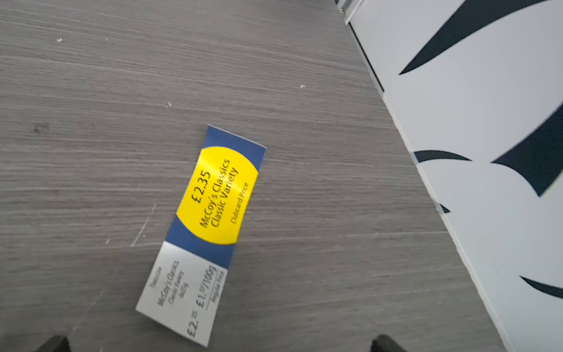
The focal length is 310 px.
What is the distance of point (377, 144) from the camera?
0.947 ft

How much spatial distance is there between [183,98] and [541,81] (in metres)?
0.31

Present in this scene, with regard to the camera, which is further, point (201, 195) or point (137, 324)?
point (201, 195)

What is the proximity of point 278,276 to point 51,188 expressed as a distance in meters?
0.14

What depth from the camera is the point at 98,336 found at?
0.415 ft

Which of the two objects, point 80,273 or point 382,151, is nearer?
point 80,273

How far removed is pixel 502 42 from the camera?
33.8 centimetres

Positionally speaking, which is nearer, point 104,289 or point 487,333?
point 104,289

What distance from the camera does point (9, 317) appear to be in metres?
0.11

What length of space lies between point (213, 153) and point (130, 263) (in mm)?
85

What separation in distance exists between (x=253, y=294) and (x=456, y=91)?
0.33 meters

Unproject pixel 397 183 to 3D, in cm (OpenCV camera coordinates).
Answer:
(9.1, 0.6, 27.2)

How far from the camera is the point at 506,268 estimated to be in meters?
0.33

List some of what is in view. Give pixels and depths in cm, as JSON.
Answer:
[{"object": "flat label", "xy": [202, 232], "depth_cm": 17.3}]

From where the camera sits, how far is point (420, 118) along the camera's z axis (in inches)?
16.06

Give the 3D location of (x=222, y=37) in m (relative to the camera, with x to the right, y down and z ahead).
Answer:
(-0.056, -0.120, 0.279)

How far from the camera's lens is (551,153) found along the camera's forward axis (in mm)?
304

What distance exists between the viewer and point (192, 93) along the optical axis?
0.23 m
